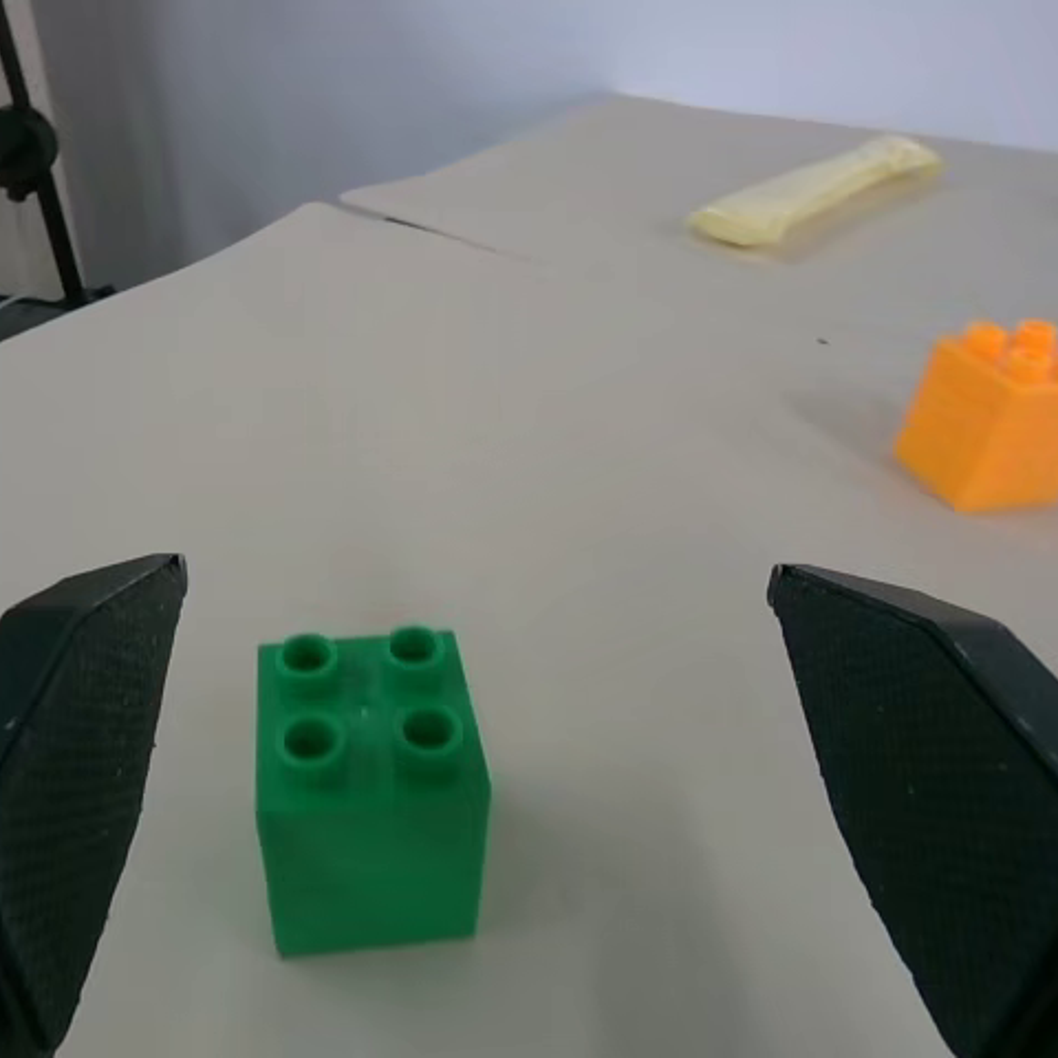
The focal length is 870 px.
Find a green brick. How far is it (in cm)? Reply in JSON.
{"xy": [375, 781], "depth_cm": 11.6}
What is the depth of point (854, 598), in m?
0.09
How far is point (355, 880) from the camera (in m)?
0.12
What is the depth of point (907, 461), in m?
0.25
